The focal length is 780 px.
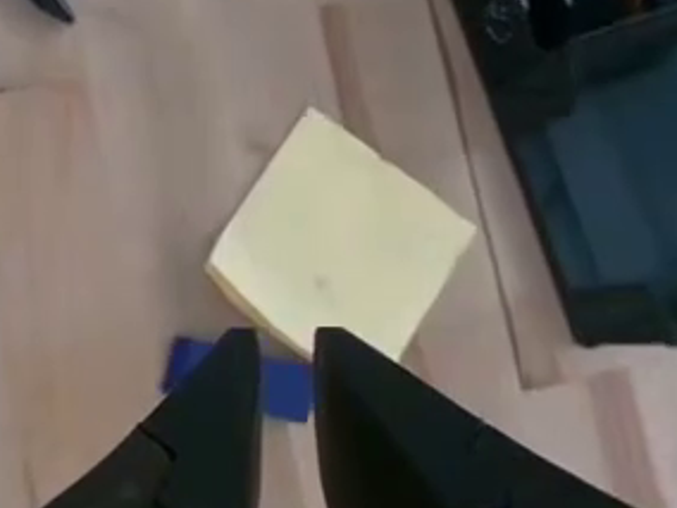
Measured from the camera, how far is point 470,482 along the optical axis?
0.07 metres

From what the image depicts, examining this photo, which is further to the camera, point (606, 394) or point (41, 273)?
point (606, 394)

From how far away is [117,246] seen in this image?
26.0 cm

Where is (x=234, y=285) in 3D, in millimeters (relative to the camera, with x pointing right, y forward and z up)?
(-35, 258, -10)

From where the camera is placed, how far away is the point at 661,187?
12.48 inches

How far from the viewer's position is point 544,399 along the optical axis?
11.69 inches

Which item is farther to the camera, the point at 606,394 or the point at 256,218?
the point at 606,394

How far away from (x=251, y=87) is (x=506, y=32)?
9.1 centimetres

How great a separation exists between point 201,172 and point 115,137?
3.3cm

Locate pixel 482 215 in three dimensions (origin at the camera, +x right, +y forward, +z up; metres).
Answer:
(0.052, 0.298, 0.014)

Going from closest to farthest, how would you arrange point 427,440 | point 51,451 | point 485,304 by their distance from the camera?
point 427,440 → point 51,451 → point 485,304

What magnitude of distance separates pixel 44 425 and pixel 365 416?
0.20m

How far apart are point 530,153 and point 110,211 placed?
155 mm

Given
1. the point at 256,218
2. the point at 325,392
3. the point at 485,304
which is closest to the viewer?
the point at 325,392

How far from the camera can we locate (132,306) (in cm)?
26.0

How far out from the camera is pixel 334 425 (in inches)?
3.67

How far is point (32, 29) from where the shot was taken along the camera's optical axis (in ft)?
0.85

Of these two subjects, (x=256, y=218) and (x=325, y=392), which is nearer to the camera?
(x=325, y=392)

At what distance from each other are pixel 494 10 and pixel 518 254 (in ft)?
0.29

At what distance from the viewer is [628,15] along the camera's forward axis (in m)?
0.29

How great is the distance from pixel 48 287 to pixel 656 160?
23.3cm

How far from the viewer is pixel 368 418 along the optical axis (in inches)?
3.18

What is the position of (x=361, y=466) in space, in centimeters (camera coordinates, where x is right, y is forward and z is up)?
(0.2, 8.4, -2.2)
